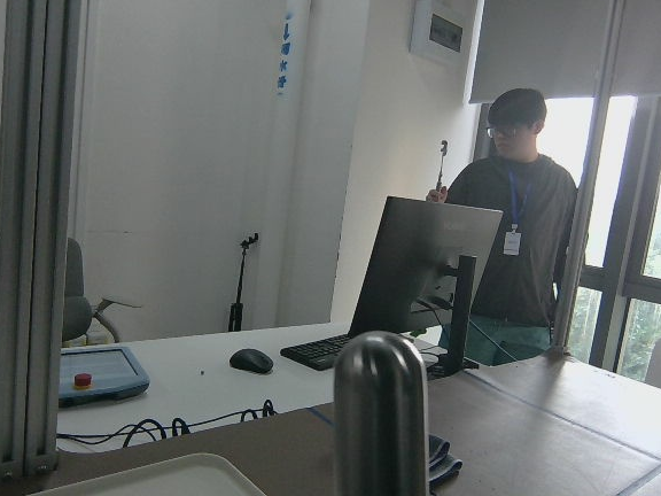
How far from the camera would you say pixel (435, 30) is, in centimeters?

268.7 centimeters.

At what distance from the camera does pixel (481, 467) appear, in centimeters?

72.2 centimeters.

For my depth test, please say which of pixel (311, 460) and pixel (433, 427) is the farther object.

Pixel (433, 427).

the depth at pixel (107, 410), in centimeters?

97.4 centimeters.

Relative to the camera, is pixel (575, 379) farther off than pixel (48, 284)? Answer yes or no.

Yes.

